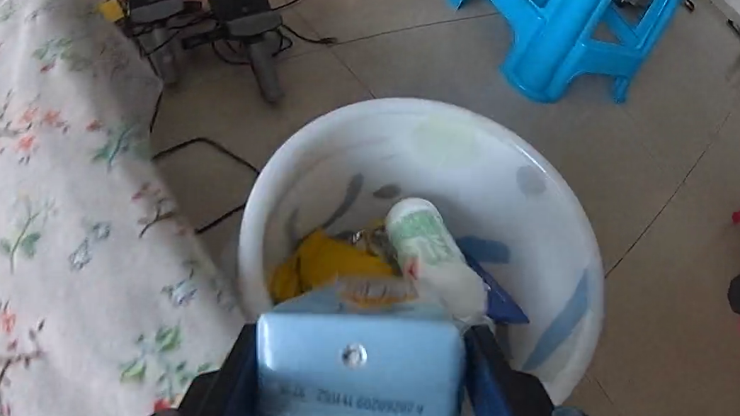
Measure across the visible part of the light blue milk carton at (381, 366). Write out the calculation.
True size ≈ 5.1 cm
Edge pixels: (258, 363), (463, 368)
Size in the image = √((463 - 258)² + (368 - 363)²) = 205 px
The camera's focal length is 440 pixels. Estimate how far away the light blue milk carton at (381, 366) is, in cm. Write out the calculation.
Depth = focal length × true size / size in the image = 440 × 5.1 / 205 = 10.9 cm
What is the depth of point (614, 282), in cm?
60.7
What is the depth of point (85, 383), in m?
0.126
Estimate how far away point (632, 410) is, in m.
0.506
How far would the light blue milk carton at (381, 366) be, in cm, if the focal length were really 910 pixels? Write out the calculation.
Depth = focal length × true size / size in the image = 910 × 5.1 / 205 = 22.6 cm
